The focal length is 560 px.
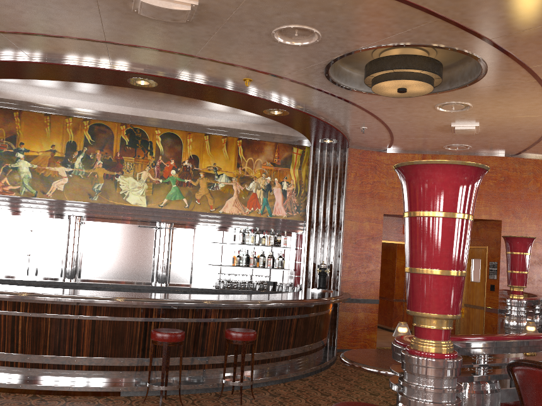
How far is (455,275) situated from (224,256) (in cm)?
756

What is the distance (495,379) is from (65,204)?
7.29 metres

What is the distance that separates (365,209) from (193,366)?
473cm

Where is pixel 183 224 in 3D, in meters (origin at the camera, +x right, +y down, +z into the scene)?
(-1.48, 0.36, 9.35)

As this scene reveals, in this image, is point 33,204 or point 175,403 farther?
point 33,204

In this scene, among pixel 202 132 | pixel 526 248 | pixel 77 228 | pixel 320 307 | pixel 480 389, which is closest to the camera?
pixel 480 389

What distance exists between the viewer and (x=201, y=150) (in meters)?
9.38

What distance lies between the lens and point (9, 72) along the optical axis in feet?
21.7

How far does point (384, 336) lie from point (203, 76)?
25.2ft

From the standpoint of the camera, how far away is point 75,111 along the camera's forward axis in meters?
8.73

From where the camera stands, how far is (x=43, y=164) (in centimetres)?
860

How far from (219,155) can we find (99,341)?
432 centimetres

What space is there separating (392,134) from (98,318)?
208 inches

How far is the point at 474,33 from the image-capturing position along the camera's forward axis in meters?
4.83

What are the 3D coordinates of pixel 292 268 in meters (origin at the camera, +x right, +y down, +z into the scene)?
(0.37, 1.17, 9.92)

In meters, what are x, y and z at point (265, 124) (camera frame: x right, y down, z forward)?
(-0.09, -1.34, 9.64)

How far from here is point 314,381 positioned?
7.20 m

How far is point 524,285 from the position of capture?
22.2ft

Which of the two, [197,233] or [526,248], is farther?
[197,233]

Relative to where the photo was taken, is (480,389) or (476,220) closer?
(480,389)

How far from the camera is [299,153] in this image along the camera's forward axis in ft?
32.5

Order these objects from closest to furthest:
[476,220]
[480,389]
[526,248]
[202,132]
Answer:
1. [480,389]
2. [526,248]
3. [202,132]
4. [476,220]

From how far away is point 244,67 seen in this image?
606cm
